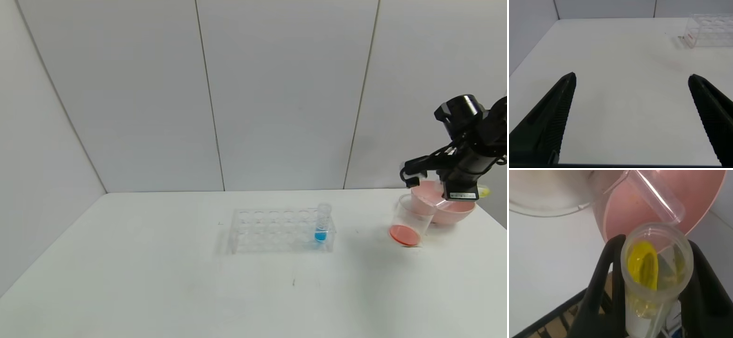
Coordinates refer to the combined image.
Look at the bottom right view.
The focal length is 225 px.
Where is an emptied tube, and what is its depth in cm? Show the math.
Pixel: (655, 191)
Endpoints: (644, 201), (664, 184)
Apparent span = √((664 − 644)² + (201 − 184)²) = 26 px
Actual span ≈ 3.1 cm
Depth = focal length × actual span ÷ apparent span = 225 × 3.1 ÷ 26 = 26.8 cm
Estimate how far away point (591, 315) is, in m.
0.08
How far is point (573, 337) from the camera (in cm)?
7.0
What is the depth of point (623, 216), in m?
0.27
